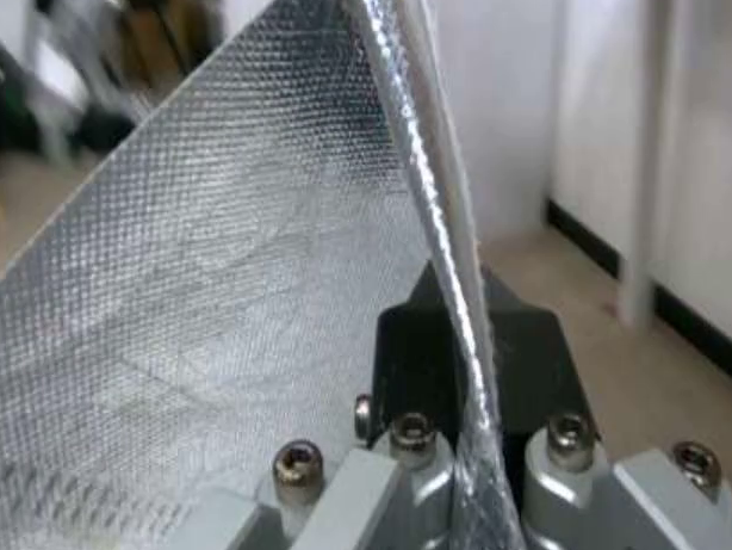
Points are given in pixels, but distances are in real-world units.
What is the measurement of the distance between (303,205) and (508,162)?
4.401 ft

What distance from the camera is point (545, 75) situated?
4.580 ft

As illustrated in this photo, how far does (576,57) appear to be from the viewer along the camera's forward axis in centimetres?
134.3

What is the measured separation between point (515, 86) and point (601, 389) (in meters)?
0.646

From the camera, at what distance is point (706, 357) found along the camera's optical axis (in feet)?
3.337

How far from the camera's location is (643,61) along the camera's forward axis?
3.216 ft

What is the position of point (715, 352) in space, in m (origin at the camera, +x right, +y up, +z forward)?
(0.628, -0.105, 0.991)

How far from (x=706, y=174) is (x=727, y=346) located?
23.0 centimetres

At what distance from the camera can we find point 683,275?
3.485 feet

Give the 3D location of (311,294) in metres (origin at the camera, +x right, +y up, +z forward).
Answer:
(-0.016, -0.004, 0.179)

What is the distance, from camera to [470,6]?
130.4 cm

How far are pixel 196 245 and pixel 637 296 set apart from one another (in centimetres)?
109.4

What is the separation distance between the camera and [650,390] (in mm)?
964

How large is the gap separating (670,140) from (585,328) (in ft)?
1.038

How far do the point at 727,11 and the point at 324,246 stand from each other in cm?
99.9

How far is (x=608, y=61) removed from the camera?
48.58 inches

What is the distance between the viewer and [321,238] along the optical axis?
178 millimetres

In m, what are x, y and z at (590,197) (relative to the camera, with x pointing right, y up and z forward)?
(0.537, 0.138, 1.342)
